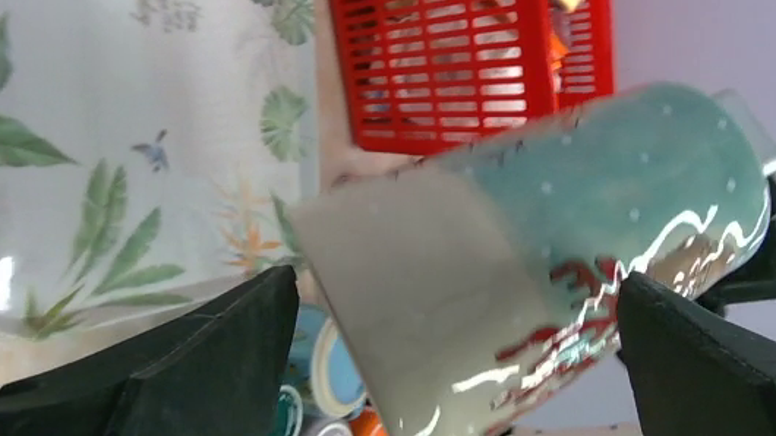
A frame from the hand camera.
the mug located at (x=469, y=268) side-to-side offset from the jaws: Right: 0.004 metres.
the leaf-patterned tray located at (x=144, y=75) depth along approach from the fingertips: 0.242 metres.
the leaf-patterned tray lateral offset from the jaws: Left: 0.215 metres.
